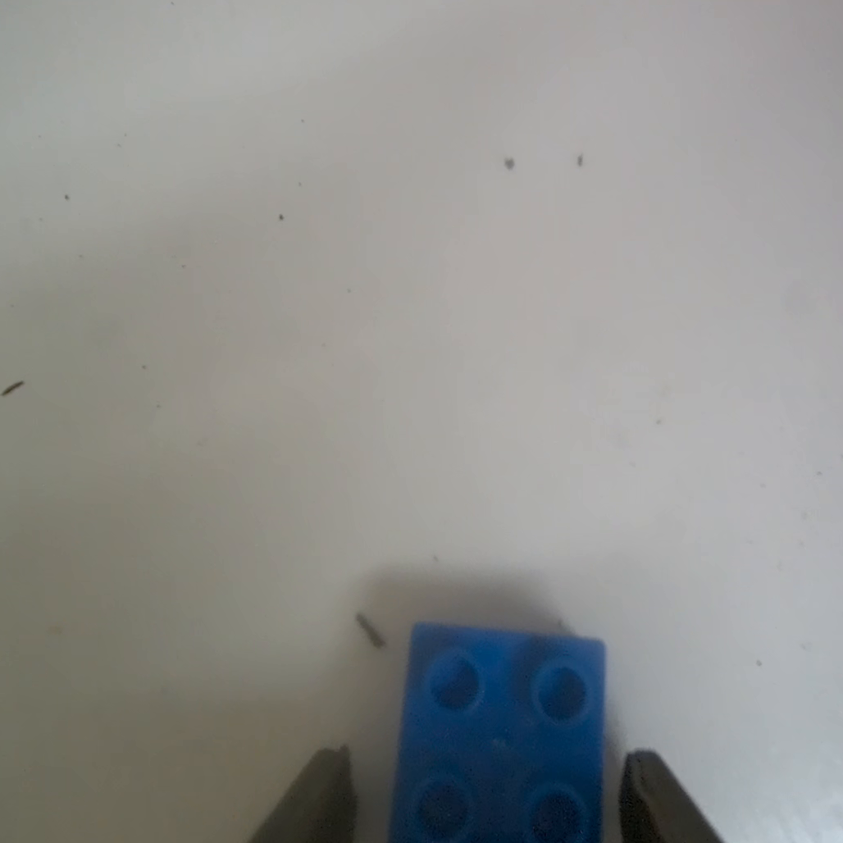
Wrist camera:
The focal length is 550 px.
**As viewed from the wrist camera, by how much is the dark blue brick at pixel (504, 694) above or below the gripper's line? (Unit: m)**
Approximately 0.020 m up.

